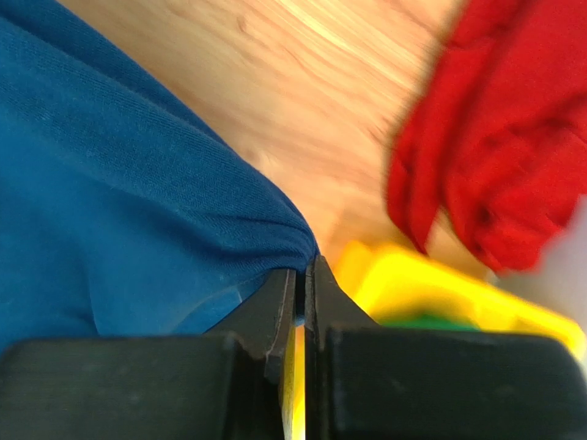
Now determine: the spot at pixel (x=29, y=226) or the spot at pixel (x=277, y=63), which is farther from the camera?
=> the spot at pixel (x=277, y=63)
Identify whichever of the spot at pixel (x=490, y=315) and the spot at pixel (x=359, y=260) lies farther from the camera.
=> the spot at pixel (x=490, y=315)
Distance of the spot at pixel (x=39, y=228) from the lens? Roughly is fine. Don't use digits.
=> twenty-two centimetres
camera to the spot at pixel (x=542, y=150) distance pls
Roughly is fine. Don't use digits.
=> twenty-nine centimetres
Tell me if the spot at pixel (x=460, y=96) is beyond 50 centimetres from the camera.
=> no
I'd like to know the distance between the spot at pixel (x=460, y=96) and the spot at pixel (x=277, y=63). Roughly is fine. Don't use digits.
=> fourteen centimetres
